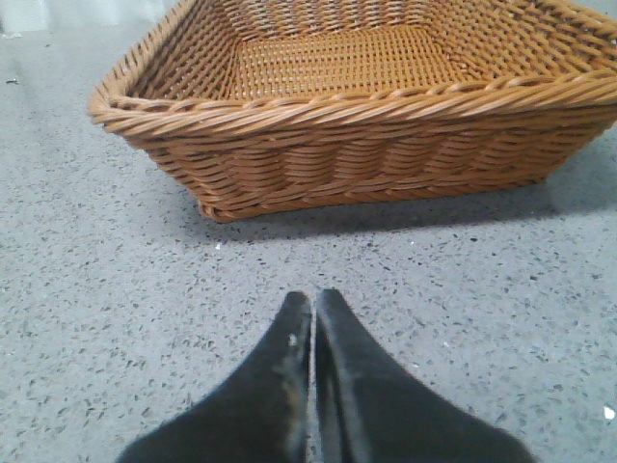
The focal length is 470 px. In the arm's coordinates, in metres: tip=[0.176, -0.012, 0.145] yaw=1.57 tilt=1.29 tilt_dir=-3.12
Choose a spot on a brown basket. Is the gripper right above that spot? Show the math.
Brown basket: pixel (366, 145)
Where the gripper would land: (311, 440)
Gap right in the picture ≈ 0.024 m
Gap up in the picture ≈ 0.099 m
Picture right, in the arm's axes = (cos(yaw), sin(yaw)) = (cos(1.57), sin(1.57)) = (0.001, 1.000)
Picture up, in the arm's axes = (-sin(yaw), cos(yaw)) = (-1.000, 0.001)
Move = gap right × picture right + gap up × picture up = 0.024 × (0.001, 1.000) + 0.099 × (-1.000, 0.001) = (-0.099, 0.024) m
New position = tip + move = (0.176, -0.012) + (-0.099, 0.024) = (0.077, 0.012) m
Distance to move = √((-0.099)² + 0.024²) = 0.102 m
Lined up (within 0.02 m)? 0.102 ≥ 0.02, so no
